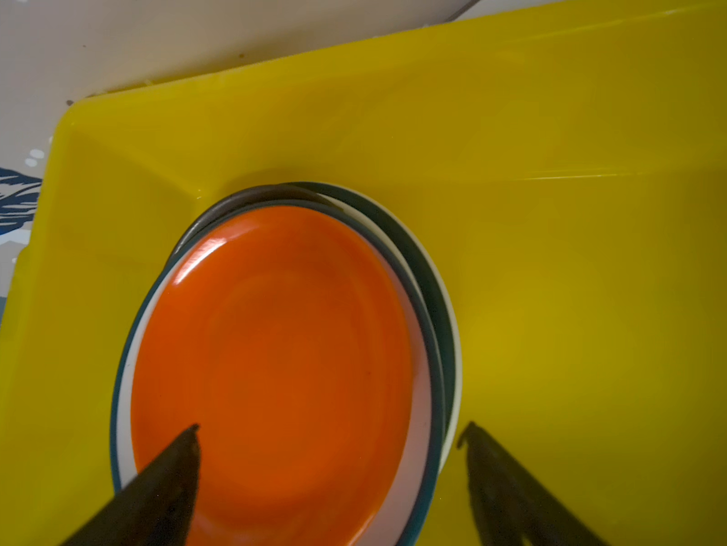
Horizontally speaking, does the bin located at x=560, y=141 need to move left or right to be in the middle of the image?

Left.

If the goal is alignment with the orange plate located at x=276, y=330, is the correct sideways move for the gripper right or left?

Left.

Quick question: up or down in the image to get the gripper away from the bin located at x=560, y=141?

Down.

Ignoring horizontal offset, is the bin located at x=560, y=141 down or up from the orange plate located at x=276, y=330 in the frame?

Up.

